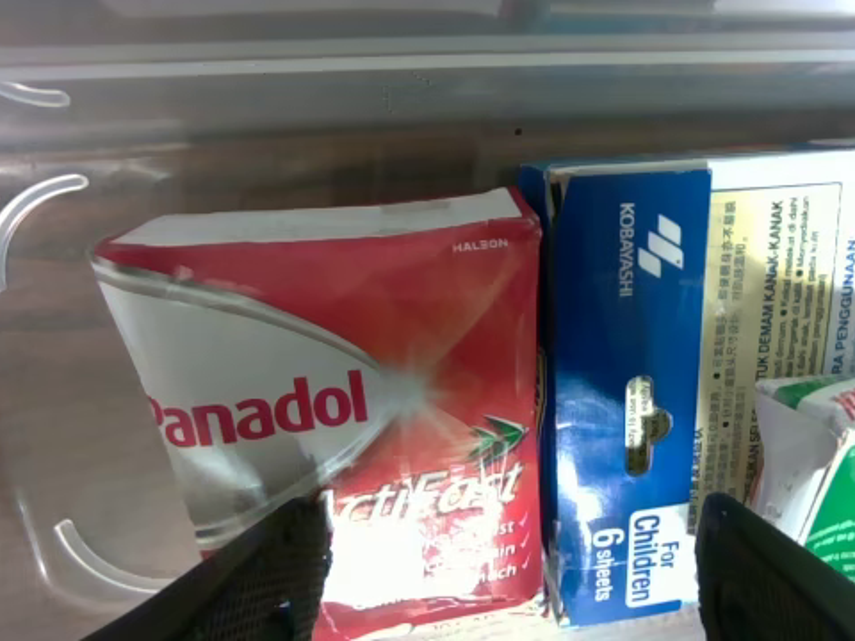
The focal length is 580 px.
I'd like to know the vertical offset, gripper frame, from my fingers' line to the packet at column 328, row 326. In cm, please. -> up by 2.9
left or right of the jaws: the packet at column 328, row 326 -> left
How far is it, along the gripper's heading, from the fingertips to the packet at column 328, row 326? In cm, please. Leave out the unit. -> 1.6
